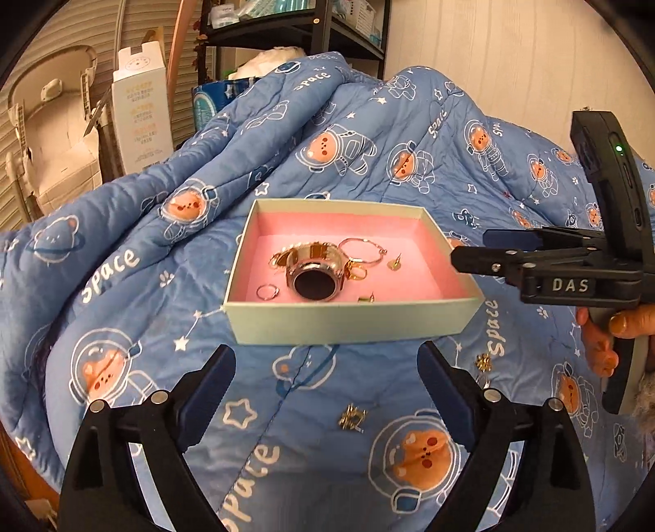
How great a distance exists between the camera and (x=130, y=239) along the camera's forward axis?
0.20 m

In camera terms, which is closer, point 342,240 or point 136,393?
point 136,393

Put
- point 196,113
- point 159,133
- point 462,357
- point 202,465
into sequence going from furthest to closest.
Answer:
1. point 196,113
2. point 159,133
3. point 462,357
4. point 202,465

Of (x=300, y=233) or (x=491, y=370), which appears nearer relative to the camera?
(x=491, y=370)

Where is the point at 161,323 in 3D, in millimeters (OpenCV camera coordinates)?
(-138, 40, 174)

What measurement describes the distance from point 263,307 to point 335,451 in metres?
0.10

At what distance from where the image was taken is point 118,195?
0.18 m

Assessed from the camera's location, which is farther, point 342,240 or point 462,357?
point 342,240

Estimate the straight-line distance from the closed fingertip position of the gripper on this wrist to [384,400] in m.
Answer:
0.07

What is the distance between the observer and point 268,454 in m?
0.12

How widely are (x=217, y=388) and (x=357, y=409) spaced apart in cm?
10.4

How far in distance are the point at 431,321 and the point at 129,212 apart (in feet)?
1.00

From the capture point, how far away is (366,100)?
316 mm

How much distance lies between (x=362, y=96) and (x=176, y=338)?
42.8 centimetres

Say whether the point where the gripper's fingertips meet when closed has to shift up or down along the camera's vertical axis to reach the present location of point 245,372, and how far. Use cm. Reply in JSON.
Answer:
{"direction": "down", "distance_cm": 3.4}

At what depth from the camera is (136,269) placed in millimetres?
191

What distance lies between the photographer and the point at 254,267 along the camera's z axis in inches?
9.73

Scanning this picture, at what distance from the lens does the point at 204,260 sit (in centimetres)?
23.9

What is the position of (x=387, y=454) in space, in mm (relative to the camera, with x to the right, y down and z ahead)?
(38, 114, 127)

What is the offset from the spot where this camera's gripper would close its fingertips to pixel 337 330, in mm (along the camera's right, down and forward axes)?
(8, 5, 49)

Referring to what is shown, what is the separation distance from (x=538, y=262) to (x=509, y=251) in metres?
0.03

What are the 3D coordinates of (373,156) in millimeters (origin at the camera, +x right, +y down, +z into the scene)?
(70, -178, 342)

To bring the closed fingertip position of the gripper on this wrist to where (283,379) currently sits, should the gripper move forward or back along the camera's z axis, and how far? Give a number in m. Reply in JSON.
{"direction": "forward", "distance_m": 0.034}

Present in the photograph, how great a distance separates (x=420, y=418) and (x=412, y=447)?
0.93 inches

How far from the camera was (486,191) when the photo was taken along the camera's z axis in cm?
42.2

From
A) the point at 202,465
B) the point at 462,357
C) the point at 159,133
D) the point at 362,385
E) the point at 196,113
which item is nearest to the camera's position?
the point at 202,465

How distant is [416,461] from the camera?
122 mm
